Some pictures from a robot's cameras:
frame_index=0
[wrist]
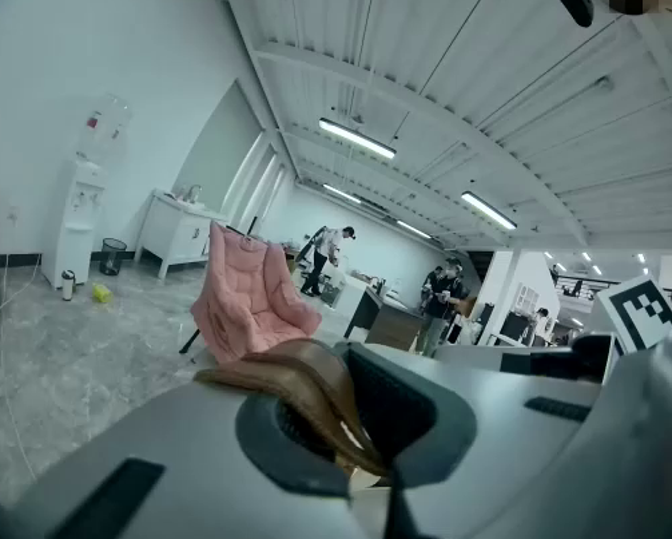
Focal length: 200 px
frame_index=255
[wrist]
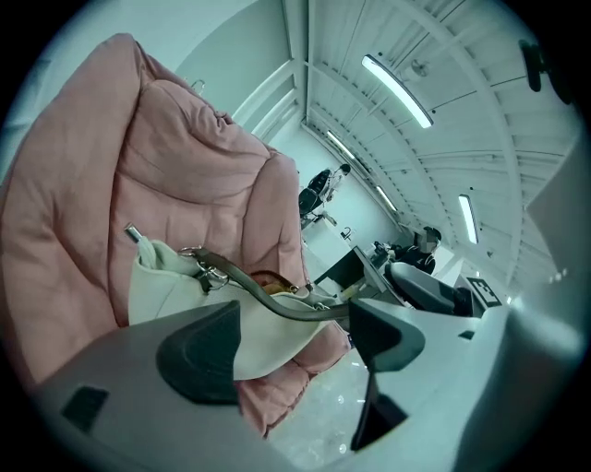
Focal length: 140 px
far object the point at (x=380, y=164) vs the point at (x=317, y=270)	The point at (x=380, y=164).
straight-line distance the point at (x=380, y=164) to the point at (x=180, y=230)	471 cm.
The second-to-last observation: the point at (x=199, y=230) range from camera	208 cm.
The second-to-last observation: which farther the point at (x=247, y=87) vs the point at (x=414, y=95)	The point at (x=247, y=87).
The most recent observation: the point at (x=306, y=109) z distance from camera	354 cm.
